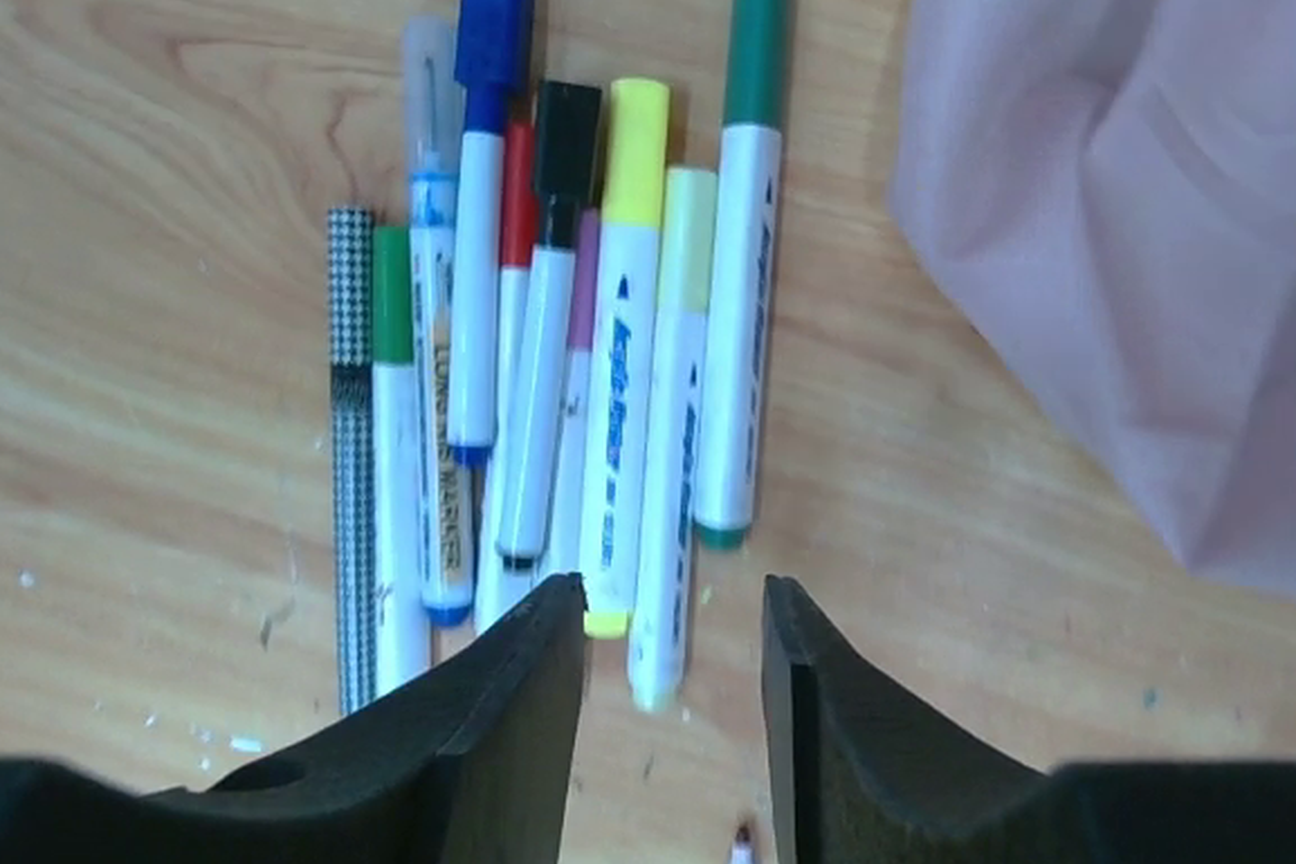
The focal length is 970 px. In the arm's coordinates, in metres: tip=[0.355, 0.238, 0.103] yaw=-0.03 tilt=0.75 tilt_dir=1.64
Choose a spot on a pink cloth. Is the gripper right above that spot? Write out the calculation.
Pink cloth: pixel (1283, 176)
Where the gripper would land: (711, 523)
Offset right in the image ≈ 0.110 m
Offset up in the image ≈ 0.071 m
Image right, in the arm's axes = (cos(yaw), sin(yaw)) = (cos(-0.03), sin(-0.03)) = (1.000, -0.030)
Image up, in the arm's axes = (-sin(yaw), cos(yaw)) = (0.030, 1.000)
Move = offset right × image right + offset up × image up = 0.110 × (1.000, -0.030) + 0.071 × (0.030, 1.000) = (0.112, 0.068) m
Target = tip + move = (0.355, 0.238) + (0.112, 0.068) = (0.467, 0.306) m
Length of the move = √(0.112² + 0.068²) = 0.131 m
Lined up (within 0.02 m)? 0.131 ≥ 0.02, so no
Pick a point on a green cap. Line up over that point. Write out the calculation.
Green cap: pixel (391, 236)
Where the gripper would land: (711, 523)
Offset right in the image ≈ -0.070 m
Offset up in the image ≈ 0.064 m
Image right, in the arm's axes = (cos(yaw), sin(yaw)) = (cos(-0.03), sin(-0.03)) = (1.000, -0.030)
Image up, in the arm's axes = (-sin(yaw), cos(yaw)) = (0.030, 1.000)
Move = offset right × image right + offset up × image up = -0.070 × (1.000, -0.030) + 0.064 × (0.030, 1.000) = (-0.068, 0.066) m
Target = tip + move = (0.355, 0.238) + (-0.068, 0.066) = (0.287, 0.304) m
Length of the move = √((-0.068)² + 0.066²) = 0.095 m
Lined up to begin with (within 0.02 m)? 0.095 ≥ 0.02, so no
